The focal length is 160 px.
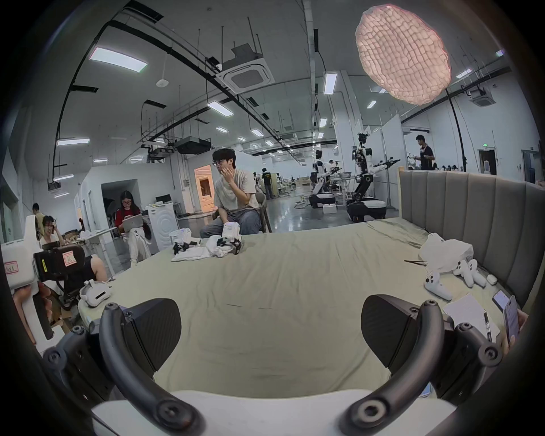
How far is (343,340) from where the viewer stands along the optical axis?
287 millimetres

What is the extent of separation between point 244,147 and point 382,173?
6.40 meters

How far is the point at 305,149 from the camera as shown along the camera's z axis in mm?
6874

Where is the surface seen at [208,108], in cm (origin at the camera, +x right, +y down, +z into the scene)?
(-201.5, -346.4, 405.5)

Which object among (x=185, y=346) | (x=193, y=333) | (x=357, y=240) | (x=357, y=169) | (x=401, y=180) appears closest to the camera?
(x=185, y=346)

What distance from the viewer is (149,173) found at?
5678mm

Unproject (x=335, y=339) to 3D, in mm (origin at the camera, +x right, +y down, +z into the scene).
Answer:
(151, 290, 295)

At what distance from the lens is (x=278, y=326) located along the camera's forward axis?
37.6cm

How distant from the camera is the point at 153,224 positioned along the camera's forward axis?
7.251 feet

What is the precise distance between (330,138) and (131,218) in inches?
300.49

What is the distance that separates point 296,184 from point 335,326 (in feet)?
21.94

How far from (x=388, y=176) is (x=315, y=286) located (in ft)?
11.23

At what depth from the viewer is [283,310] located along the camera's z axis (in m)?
0.44

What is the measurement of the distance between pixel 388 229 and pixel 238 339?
97.2 cm

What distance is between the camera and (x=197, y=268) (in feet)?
2.55

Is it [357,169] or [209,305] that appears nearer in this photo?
[209,305]

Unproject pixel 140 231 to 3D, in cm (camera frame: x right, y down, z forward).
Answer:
(-181.6, 17.5, 172.4)

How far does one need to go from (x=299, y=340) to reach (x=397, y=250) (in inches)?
23.49

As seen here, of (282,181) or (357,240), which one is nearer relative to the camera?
(357,240)

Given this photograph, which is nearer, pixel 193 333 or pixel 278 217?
pixel 193 333

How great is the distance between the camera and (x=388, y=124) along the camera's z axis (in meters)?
2.17

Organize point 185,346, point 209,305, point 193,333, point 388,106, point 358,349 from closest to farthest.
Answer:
point 358,349 → point 185,346 → point 193,333 → point 209,305 → point 388,106

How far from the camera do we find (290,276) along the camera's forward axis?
2.009 feet
